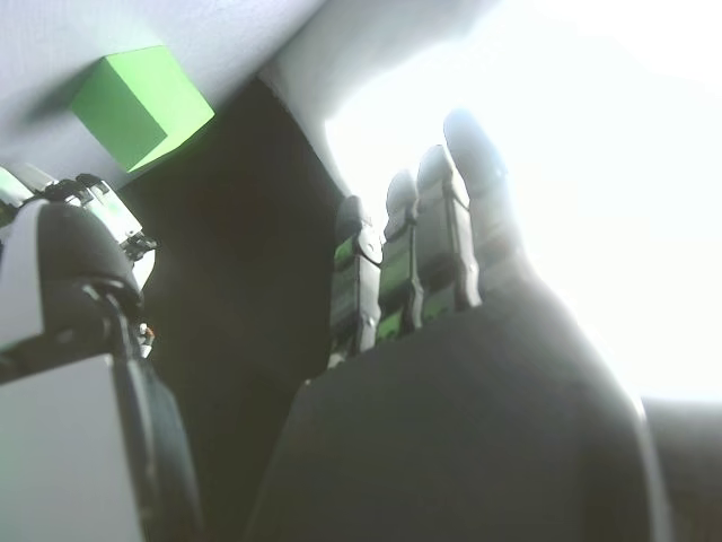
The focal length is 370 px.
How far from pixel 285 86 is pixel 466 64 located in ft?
0.98

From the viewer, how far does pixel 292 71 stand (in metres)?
0.56

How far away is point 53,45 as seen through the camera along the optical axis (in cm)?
19.0

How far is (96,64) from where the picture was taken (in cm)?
24.0

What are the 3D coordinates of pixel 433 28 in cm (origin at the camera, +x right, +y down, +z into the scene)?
(5.6, -30.3, 43.2)

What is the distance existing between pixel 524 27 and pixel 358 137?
27.6 centimetres

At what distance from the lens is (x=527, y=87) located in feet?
1.42

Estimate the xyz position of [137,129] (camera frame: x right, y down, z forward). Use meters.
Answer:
(-0.176, -0.112, 0.260)

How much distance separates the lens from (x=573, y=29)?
382 millimetres

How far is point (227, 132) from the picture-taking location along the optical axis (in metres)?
0.71

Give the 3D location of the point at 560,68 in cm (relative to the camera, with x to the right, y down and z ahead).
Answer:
(19.1, -24.2, 40.6)

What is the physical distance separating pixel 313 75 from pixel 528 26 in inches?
11.89

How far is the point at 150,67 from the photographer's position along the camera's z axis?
0.27 meters

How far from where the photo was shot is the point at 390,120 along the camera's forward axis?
21.15 inches

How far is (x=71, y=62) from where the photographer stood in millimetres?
217

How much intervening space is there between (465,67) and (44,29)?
402mm

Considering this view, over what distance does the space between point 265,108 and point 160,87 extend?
19.30 inches
